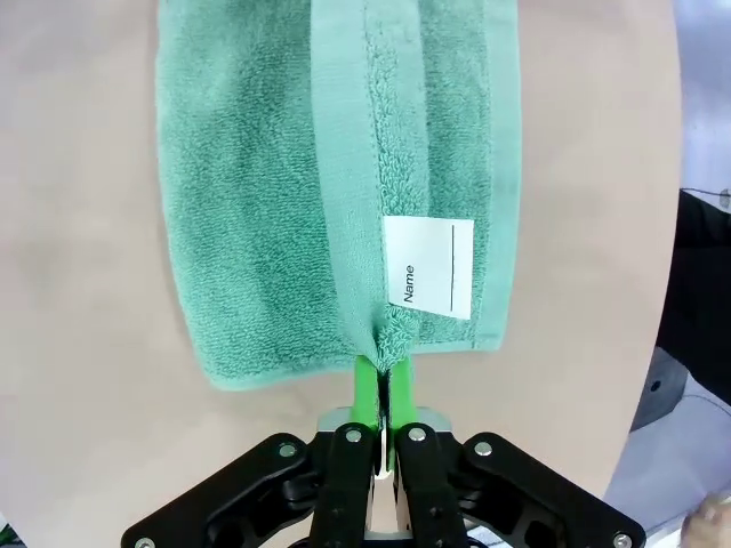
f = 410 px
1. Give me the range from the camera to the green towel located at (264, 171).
18 cm.
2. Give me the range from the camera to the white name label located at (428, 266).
14 cm.
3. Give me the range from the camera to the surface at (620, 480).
163 cm.
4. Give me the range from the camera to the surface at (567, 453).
27 cm.
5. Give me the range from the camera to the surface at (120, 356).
21 cm.
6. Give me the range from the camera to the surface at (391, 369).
14 cm.
